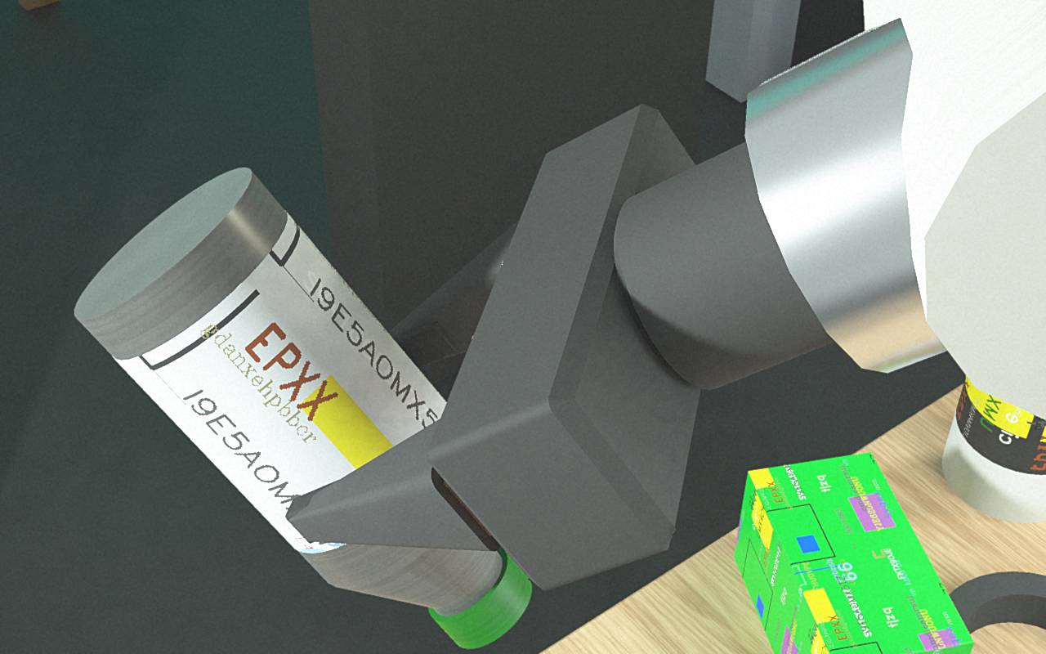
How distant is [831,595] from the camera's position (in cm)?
70.5

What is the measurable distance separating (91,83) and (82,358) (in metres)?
0.792

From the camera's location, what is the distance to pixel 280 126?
2.740m

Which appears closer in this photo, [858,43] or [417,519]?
[858,43]

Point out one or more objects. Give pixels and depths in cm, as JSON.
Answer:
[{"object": "bottle", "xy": [285, 385], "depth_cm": 38.5}]

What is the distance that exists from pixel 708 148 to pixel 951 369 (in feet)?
2.192

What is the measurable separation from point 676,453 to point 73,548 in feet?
5.839

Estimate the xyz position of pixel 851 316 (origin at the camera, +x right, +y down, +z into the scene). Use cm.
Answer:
(7.1, -0.2, 31.8)

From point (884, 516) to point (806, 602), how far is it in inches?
2.80

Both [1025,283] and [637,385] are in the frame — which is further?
[637,385]

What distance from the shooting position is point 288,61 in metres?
2.909

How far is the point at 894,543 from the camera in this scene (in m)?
0.730

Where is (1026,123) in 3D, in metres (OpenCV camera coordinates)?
(0.089, -0.036, 0.259)

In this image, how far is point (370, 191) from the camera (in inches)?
76.42

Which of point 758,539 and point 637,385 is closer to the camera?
point 637,385

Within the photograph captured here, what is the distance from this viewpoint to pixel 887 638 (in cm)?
68.7

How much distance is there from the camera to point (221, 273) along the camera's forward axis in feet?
1.226

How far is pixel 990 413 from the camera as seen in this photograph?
2.624ft
